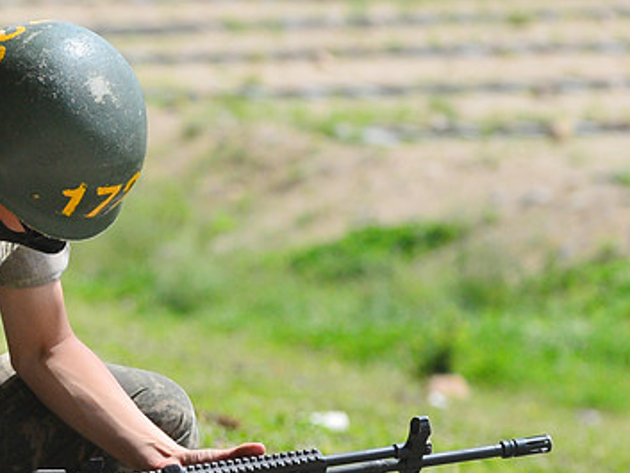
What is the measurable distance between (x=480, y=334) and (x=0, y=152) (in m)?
17.9

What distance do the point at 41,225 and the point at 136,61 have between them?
3433 cm

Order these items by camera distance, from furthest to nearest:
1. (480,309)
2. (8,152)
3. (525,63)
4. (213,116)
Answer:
(525,63)
(213,116)
(480,309)
(8,152)

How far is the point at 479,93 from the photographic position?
1525 inches

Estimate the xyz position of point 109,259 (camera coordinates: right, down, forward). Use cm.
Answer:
(-137, 15, 2947)

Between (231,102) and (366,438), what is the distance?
836 inches

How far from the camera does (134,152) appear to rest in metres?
7.58

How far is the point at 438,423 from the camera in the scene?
19137mm

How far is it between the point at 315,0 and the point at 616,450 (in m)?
32.9

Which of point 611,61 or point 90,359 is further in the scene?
point 611,61

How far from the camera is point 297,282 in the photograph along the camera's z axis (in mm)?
28798

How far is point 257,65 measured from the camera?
138ft

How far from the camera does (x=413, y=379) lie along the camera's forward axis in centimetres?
2391

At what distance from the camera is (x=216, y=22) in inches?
1863

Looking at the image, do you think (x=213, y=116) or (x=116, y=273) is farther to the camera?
(x=213, y=116)

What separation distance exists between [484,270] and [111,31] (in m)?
18.1

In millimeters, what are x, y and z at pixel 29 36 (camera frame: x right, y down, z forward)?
(-481, -337, 7436)

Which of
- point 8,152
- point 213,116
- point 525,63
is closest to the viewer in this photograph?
point 8,152

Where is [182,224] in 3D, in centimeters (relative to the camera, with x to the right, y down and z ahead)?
(-91, -9, 3054)

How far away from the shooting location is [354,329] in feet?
84.8

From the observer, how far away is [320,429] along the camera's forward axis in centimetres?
1594

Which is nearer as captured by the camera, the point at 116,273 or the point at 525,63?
the point at 116,273

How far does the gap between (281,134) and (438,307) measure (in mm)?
6961
